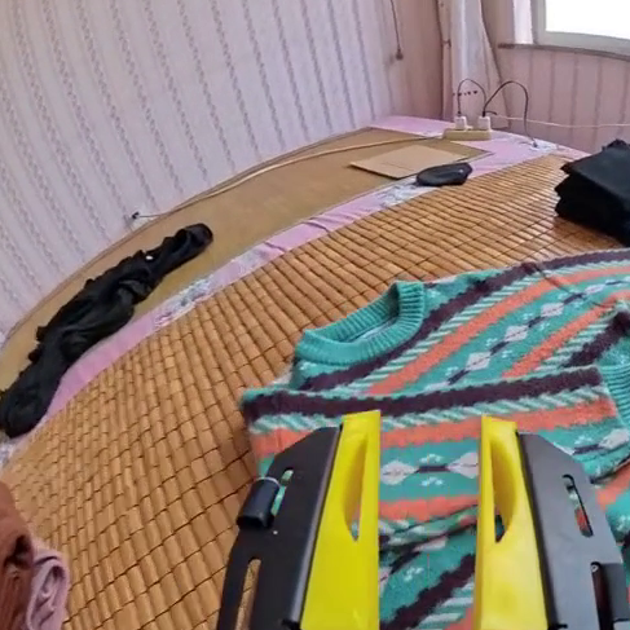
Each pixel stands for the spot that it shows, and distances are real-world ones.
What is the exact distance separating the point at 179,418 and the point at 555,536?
1.631 ft

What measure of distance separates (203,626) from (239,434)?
21.7cm

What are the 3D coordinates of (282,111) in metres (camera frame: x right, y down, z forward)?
(-0.184, -0.864, 1.507)

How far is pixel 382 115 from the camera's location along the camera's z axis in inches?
65.59

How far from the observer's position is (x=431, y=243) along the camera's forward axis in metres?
0.626

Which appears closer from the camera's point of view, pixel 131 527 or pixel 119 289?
pixel 131 527

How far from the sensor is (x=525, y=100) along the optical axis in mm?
1389

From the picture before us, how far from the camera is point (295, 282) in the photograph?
652 millimetres

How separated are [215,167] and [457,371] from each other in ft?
4.726

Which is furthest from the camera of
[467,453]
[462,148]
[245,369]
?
[462,148]

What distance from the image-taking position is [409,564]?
232 mm

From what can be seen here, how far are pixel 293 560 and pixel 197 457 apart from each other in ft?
1.293

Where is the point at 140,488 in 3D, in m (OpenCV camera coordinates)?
(-0.233, 0.195, 0.412)

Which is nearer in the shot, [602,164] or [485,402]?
[485,402]

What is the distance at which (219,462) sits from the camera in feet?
1.319

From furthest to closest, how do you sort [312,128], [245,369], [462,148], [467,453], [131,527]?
1. [312,128]
2. [462,148]
3. [245,369]
4. [131,527]
5. [467,453]

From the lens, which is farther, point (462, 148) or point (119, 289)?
point (462, 148)

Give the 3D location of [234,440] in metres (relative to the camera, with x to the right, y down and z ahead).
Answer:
(-0.100, 0.141, 0.421)

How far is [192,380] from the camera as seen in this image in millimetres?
543

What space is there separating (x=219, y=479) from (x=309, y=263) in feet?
1.388

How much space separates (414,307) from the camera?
18.53 inches

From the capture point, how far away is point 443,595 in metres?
0.202

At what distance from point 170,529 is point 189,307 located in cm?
45.8
